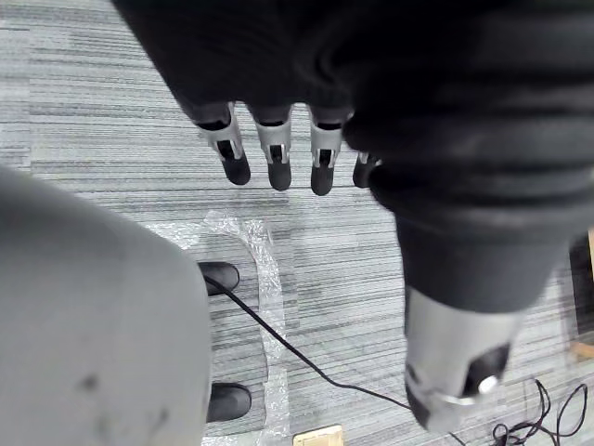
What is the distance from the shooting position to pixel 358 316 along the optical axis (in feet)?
2.09

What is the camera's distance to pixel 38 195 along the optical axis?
159 millimetres

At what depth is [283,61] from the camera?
5.7 cm

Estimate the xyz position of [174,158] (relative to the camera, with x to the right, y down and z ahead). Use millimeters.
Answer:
(-257, -143, 551)

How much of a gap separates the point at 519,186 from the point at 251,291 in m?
0.57

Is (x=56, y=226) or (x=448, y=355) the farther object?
(x=56, y=226)

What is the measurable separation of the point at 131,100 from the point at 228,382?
1.896 ft

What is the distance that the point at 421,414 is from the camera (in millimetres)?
118

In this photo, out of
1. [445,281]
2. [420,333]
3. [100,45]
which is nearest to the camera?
[445,281]

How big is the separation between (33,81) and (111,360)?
633 mm

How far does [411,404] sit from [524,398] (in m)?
0.91

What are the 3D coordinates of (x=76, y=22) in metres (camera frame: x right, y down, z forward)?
(-0.430, -0.393, 0.522)

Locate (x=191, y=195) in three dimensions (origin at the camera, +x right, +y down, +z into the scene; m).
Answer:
(-0.224, -0.071, 0.555)

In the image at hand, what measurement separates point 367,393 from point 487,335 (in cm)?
68.6

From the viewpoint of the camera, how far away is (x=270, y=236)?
590mm

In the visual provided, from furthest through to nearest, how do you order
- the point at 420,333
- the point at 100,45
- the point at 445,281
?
1. the point at 100,45
2. the point at 420,333
3. the point at 445,281

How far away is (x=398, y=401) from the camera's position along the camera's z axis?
2.172 feet

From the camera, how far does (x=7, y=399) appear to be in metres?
0.10

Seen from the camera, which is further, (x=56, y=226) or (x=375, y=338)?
(x=375, y=338)

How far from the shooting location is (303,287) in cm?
60.6

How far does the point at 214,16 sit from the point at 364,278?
63.3cm

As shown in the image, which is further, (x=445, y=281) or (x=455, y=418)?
(x=455, y=418)

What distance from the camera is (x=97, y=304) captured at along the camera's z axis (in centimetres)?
14.4
